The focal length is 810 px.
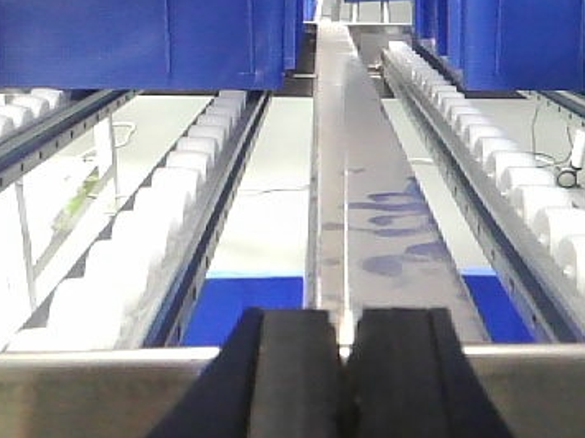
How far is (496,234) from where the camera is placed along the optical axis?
1.093ft

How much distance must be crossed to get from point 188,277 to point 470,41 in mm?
389

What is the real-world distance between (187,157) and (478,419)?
0.368 m

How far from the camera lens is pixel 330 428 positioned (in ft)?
0.286

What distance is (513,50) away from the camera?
623 mm

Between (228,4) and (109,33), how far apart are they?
0.096 m

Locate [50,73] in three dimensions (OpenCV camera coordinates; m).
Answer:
(-0.183, -0.111, 0.618)

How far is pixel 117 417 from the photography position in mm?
176

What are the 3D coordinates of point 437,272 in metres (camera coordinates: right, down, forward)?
(0.052, 0.019, 0.295)

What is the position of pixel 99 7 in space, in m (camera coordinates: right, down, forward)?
(-0.147, -0.161, 0.613)

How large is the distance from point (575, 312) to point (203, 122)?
332mm

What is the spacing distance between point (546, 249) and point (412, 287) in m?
0.055

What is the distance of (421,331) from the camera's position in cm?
10.2

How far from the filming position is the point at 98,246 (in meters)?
0.306

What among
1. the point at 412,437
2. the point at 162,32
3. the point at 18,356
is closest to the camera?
the point at 412,437

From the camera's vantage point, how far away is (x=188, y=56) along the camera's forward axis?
0.632 meters

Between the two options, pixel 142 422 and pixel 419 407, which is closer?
pixel 419 407

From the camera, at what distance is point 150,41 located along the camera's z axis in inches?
24.74

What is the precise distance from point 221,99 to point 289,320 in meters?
0.535

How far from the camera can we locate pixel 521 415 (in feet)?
0.570

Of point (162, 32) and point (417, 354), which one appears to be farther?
point (162, 32)

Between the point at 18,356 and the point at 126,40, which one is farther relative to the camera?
the point at 126,40

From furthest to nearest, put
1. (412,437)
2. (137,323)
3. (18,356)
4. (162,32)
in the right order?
1. (162,32)
2. (137,323)
3. (18,356)
4. (412,437)
